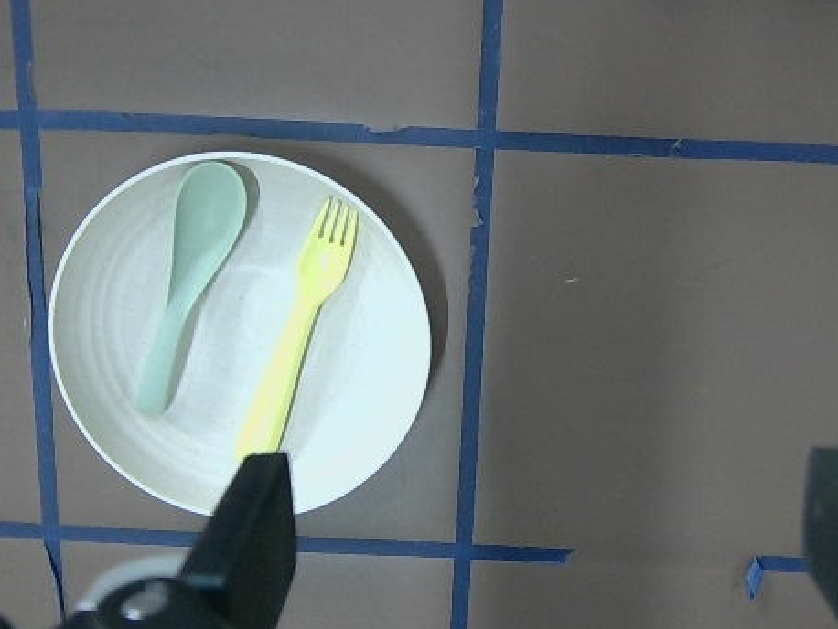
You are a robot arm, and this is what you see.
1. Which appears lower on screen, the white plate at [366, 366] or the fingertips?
The fingertips are lower in the shot.
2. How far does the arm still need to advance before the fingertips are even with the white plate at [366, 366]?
About 30.1 cm.
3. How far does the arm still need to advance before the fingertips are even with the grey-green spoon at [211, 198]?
About 28.8 cm.
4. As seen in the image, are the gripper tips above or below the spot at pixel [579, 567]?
The gripper tips appear above the spot at pixel [579, 567] in the image.
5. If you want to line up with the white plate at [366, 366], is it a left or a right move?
Left for the white plate at [366, 366].
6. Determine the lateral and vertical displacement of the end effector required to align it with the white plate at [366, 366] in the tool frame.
Shift 8.4 cm left and 8.0 cm down.
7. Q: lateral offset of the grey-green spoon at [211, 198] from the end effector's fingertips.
15.9 cm left, more or less.
